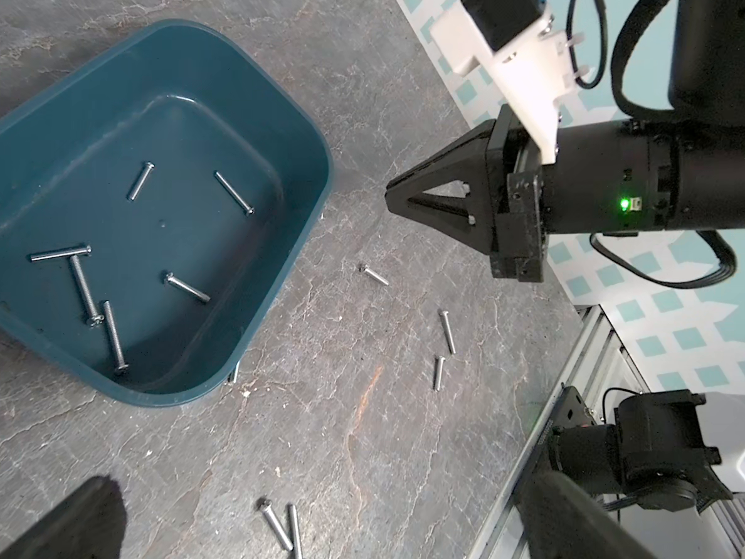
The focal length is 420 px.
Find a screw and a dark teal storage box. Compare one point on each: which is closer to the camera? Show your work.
Screw: pixel (264, 504), depth: about 27.9 cm
Dark teal storage box: pixel (172, 101), depth: about 34.4 cm
Comparison: 27.9 < 34.4
Answer: screw
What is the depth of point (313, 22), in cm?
51.3
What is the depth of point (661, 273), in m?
0.617
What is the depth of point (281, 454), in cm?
29.9
